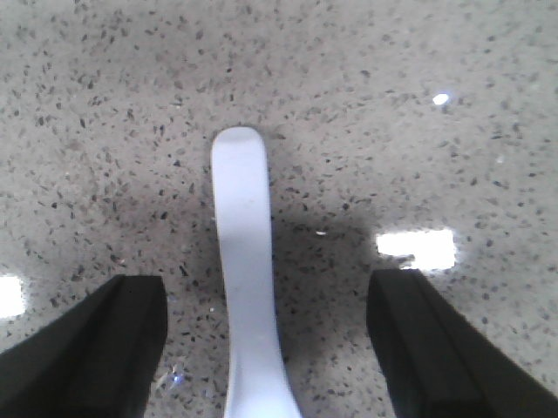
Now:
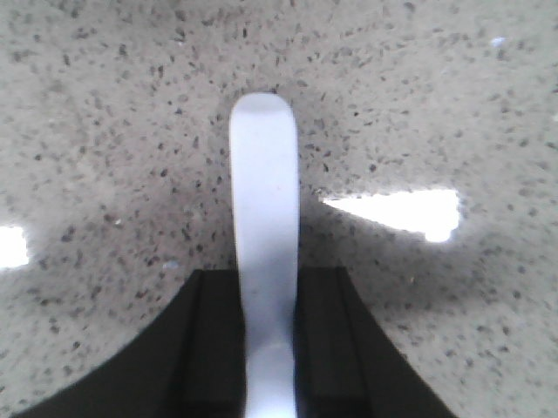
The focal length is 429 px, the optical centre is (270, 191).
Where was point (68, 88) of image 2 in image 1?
[83, 146]
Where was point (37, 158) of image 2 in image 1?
[54, 205]
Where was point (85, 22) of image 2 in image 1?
[99, 92]
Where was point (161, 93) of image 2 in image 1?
[162, 148]
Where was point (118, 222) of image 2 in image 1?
[122, 261]
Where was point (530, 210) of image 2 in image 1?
[487, 241]
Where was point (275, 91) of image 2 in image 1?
hidden
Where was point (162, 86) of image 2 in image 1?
[163, 142]
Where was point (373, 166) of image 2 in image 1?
[346, 205]
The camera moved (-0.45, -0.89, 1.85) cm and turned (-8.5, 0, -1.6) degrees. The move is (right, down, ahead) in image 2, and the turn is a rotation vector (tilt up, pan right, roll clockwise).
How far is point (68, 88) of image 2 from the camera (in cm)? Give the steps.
Match in image 1: (83, 146)
Lens distortion: small
With the camera's turn undone = (83, 146) rotated by (8.5, 0, 1.6) degrees = (80, 75)
Shift in y = 75 - 88 = -13 px
Pixels from centre = 75 - 191 = -116 px
Depth = (focal length * move down - pixels from centre * move ahead) / shift = (429 * (-0.89) - (-116) * 1.85) / (-13) = (-381.81 - (-214.6)) / (-13) = -167.21 / (-13) = 12.9 cm
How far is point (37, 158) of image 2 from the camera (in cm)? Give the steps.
Match in image 1: (54, 205)
Lens distortion: small
With the camera's turn undone = (54, 205) rotated by (8.5, 0, 1.6) degrees = (53, 135)
Shift in y = 135 - 158 = -23 px
Pixels from centre = 135 - 191 = -56 px
Depth = (focal length * move down - pixels from centre * move ahead) / shift = (429 * (-0.89) - (-56) * 1.85) / (-23) = (-381.81 - (-103.6)) / (-23) = -278.21 / (-23) = 12.1 cm
